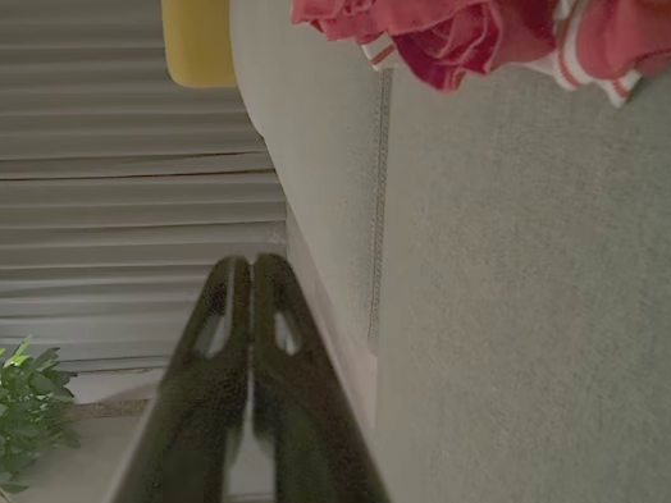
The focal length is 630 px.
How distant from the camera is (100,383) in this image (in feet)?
13.243

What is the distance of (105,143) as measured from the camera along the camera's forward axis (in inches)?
139.70

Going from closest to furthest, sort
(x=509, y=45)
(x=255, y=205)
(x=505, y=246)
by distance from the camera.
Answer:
(x=509, y=45) < (x=505, y=246) < (x=255, y=205)

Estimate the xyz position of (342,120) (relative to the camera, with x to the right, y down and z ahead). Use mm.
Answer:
(6, -131, 637)

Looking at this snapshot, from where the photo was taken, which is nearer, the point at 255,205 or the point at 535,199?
the point at 535,199

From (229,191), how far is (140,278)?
81.3 cm

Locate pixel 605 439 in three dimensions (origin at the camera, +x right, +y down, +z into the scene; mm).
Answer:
(76, 53, 193)

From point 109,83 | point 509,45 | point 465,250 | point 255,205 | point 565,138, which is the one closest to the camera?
point 509,45

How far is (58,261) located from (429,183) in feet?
12.760

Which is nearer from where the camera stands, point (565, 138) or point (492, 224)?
point (565, 138)

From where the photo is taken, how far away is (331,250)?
0.726m

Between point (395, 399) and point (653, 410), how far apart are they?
238 millimetres

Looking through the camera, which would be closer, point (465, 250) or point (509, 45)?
point (509, 45)

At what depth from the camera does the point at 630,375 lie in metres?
0.181

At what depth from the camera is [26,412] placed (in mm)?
3238

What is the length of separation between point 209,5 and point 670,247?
270.6 cm

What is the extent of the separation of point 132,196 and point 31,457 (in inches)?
61.77

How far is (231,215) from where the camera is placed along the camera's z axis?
3.859 m

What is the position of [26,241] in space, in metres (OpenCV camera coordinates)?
(-1.905, -0.060, 3.690)

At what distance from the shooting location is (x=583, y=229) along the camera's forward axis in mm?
197

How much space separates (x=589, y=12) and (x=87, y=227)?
12.787 ft

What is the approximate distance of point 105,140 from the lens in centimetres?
354.3

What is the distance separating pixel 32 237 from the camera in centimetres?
368.4
